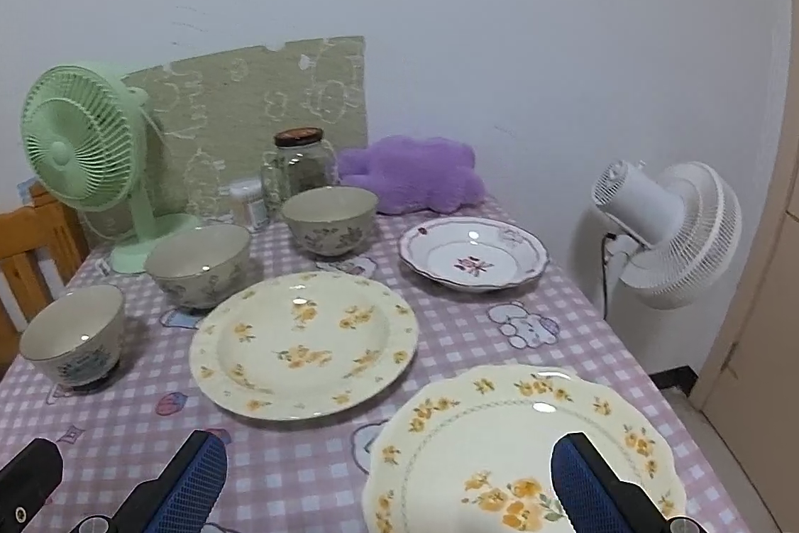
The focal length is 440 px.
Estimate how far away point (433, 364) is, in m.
0.394
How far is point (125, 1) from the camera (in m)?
0.467
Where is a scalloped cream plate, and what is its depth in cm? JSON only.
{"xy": [306, 344], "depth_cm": 41.5}
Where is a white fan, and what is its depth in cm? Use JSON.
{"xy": [680, 219], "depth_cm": 61.8}
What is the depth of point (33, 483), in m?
0.099
